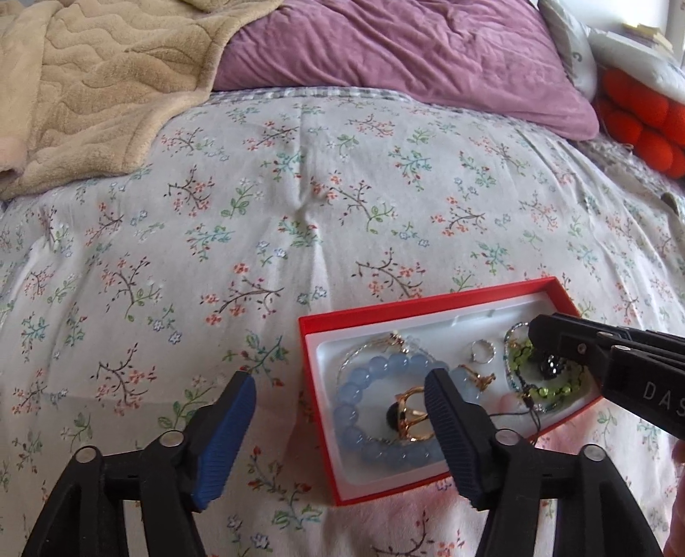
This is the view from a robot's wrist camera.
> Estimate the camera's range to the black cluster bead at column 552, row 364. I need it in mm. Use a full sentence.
The depth of the black cluster bead at column 552, row 364 is 157 mm.
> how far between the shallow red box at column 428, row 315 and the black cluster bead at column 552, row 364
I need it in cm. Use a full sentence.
The segment joining the shallow red box at column 428, row 315 and the black cluster bead at column 552, row 364 has a length of 8.8 cm.
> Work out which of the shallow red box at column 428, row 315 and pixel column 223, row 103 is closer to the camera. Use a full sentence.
From the camera's viewpoint, the closer of the shallow red box at column 428, row 315 and pixel column 223, row 103 is the shallow red box at column 428, row 315.
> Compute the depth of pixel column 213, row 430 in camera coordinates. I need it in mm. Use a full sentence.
Pixel column 213, row 430 appears at a camera distance of 76 mm.
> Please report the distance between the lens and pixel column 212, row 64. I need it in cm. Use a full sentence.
The camera sees pixel column 212, row 64 at a depth of 37.6 cm.
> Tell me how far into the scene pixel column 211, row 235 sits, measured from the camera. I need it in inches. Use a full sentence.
Seen from the camera, pixel column 211, row 235 lies at a depth of 10.1 in.
